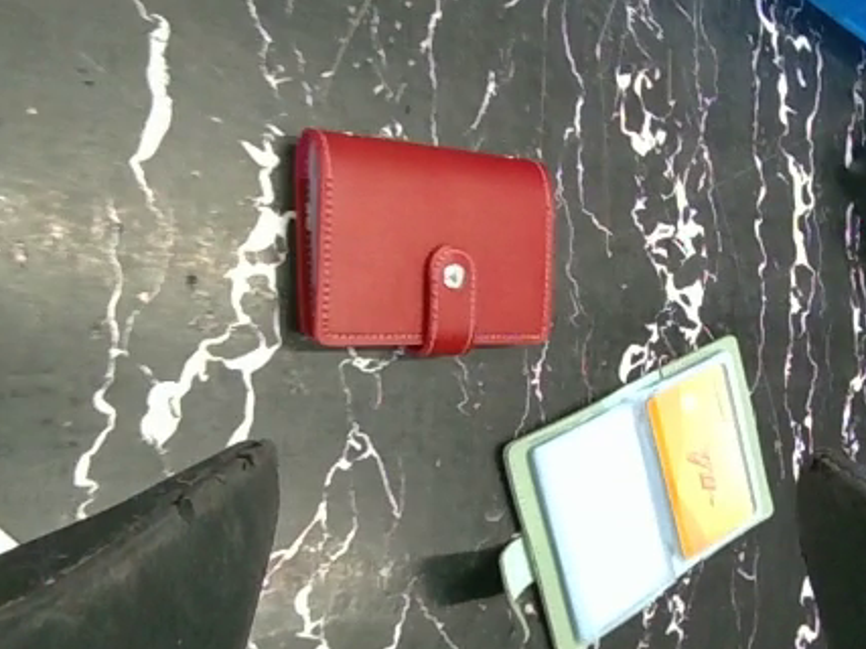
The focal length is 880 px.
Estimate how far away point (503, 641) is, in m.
0.376
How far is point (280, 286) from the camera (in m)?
0.312
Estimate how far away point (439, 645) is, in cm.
35.5
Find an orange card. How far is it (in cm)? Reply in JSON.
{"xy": [692, 418], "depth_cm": 43.6}
